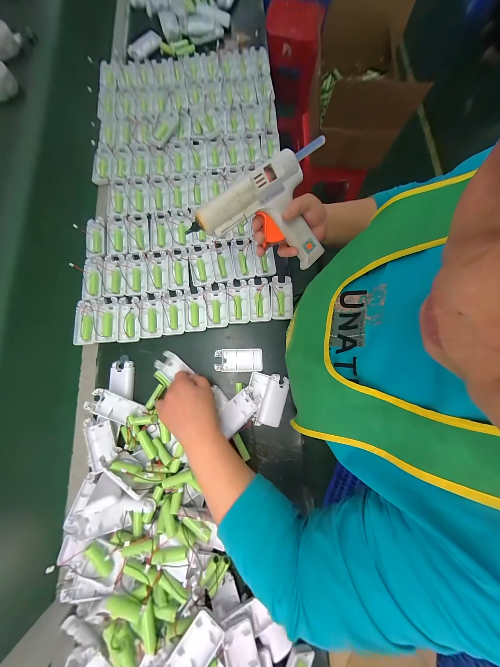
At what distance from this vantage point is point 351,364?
255mm

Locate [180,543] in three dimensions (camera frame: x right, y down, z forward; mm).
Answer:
(-105, 321, 323)

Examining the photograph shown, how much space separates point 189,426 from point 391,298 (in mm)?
300

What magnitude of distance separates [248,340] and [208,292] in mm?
137

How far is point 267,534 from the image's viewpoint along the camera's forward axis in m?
0.239

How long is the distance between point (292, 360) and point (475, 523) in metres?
0.222

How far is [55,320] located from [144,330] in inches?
9.19

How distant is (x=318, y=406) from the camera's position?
0.897 feet

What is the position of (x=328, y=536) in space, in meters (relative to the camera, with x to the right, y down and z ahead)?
(0.083, 0.214, 0.223)

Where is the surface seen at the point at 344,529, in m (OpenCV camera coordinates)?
(0.096, 0.200, 0.216)

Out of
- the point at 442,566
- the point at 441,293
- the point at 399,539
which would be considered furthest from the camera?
the point at 399,539

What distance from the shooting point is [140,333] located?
43.2 centimetres

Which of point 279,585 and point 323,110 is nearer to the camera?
point 279,585

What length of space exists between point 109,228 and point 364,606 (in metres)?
0.708

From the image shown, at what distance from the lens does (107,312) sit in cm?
44.5

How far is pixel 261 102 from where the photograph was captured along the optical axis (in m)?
0.564

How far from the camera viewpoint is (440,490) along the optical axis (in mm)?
165

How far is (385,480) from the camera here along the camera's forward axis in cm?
19.9

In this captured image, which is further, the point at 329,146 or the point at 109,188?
the point at 329,146

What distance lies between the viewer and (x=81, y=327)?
0.438m

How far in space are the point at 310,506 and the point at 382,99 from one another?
46.32 inches

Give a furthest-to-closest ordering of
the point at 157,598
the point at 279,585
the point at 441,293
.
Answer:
the point at 157,598
the point at 279,585
the point at 441,293

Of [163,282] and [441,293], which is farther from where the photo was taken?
[163,282]
